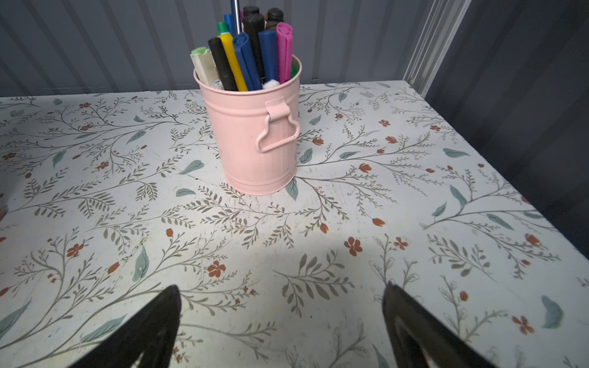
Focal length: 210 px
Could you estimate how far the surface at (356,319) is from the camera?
0.162 metres.
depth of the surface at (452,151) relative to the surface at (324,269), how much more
0.113 metres.
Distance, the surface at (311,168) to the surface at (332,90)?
0.212 metres.
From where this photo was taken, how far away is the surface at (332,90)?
0.405 metres.
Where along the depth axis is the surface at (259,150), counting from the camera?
0.180 metres.
